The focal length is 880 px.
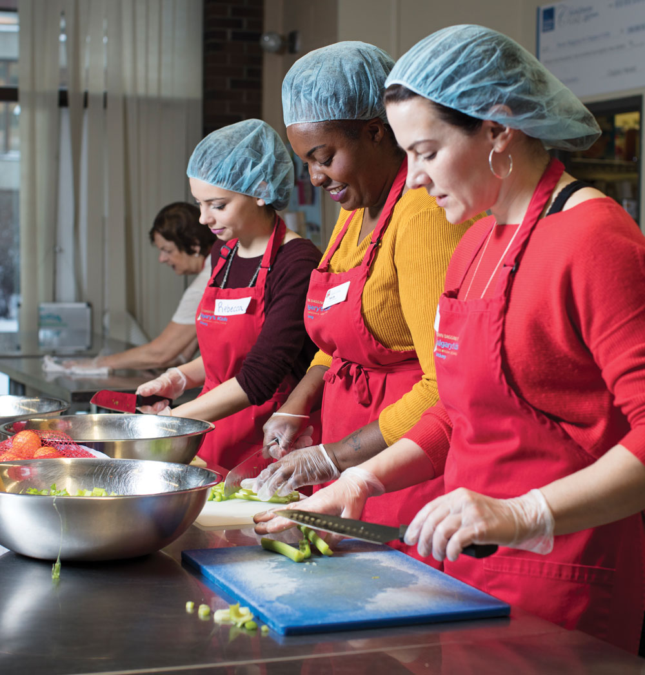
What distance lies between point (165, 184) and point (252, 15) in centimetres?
127

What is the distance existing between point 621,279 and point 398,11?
4.24 m

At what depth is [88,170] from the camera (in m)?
5.72

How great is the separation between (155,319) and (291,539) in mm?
4738

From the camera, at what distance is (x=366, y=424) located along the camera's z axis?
1775 millimetres

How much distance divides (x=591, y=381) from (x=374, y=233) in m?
0.67

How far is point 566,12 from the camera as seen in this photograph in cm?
441

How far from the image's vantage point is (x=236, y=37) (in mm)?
5848

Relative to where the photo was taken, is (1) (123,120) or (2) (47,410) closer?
(2) (47,410)

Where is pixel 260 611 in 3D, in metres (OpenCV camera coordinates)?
(-0.07, 0.32, 1.03)

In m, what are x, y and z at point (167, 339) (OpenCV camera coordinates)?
(-0.67, 0.01, 3.79)

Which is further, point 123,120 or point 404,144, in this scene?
point 123,120

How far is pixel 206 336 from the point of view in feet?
8.00

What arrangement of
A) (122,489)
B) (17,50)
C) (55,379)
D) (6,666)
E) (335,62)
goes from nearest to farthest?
1. (6,666)
2. (122,489)
3. (335,62)
4. (55,379)
5. (17,50)

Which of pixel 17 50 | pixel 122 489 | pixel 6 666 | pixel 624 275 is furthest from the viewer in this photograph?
pixel 17 50

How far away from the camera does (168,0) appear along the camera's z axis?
5.80 m

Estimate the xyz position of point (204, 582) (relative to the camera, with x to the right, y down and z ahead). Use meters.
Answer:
(-0.16, 0.33, 1.17)

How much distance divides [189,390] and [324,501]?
215 cm

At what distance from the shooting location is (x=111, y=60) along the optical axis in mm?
5695

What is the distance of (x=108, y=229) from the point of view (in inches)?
225

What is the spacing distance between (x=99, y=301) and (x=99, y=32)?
1747mm

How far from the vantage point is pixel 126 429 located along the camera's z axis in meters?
1.83

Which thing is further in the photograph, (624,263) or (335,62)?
(335,62)
